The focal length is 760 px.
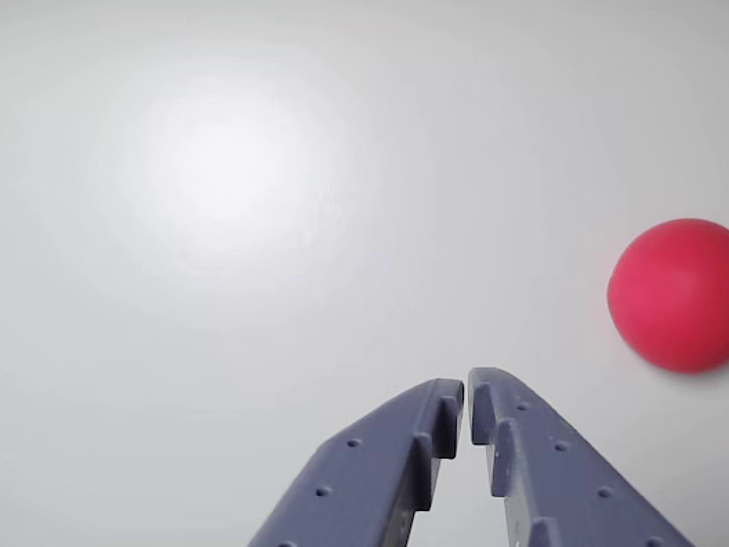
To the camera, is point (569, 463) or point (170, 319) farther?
point (170, 319)

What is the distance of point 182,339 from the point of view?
0.302 meters

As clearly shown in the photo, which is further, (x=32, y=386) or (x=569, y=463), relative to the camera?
(x=32, y=386)

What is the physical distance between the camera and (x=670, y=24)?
293 millimetres

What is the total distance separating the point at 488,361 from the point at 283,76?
14.3 centimetres

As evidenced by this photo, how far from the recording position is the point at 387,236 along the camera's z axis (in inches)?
11.78

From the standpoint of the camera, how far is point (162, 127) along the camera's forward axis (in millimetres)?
307

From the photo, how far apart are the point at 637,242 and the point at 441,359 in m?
0.089

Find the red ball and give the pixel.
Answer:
(684, 296)

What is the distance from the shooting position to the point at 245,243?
0.302m

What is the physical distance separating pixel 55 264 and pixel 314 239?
0.384 ft

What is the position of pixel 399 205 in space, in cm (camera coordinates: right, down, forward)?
(1.4, -2.7, 29.9)

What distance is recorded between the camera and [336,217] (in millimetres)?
301

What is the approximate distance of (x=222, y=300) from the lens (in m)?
0.302

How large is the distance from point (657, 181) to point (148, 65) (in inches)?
8.80

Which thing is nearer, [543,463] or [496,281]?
[543,463]

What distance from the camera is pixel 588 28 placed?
29.6cm

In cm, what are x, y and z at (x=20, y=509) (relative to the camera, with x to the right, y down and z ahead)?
(-16.5, 11.2, 30.2)
